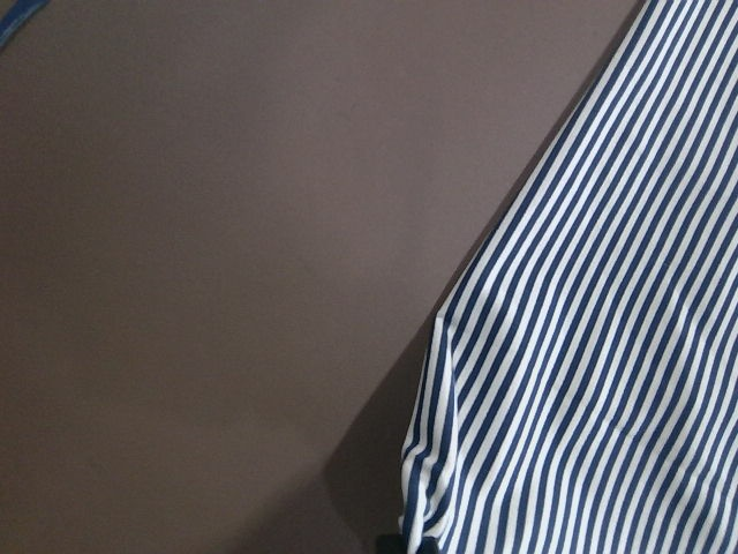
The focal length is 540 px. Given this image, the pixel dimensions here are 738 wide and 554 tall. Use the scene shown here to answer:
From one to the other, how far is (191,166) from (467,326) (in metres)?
0.13

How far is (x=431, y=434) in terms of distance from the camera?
202 millimetres

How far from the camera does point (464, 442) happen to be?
209 mm

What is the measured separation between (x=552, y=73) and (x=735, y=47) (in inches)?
3.63

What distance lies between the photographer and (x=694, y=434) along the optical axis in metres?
0.22

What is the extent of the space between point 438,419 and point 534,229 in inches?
3.55

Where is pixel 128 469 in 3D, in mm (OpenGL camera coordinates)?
(-91, -71, -201)

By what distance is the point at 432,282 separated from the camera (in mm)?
222

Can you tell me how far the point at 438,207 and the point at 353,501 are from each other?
4.85 inches

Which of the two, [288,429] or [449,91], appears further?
[449,91]

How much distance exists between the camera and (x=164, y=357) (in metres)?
0.21

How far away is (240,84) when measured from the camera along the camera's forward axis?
223 mm

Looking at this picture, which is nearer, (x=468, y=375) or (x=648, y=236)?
(x=468, y=375)

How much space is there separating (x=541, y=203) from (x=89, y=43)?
19.9 cm

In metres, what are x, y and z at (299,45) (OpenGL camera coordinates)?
(-0.030, 0.099, -0.227)

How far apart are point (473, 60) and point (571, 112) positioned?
1.94 inches

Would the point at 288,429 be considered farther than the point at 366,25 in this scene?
No

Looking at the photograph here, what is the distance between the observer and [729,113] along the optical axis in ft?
0.81

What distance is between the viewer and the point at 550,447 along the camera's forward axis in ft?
0.71

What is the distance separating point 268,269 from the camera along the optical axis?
8.48 inches

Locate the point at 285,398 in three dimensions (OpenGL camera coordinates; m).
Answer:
(-0.033, -0.047, -0.210)
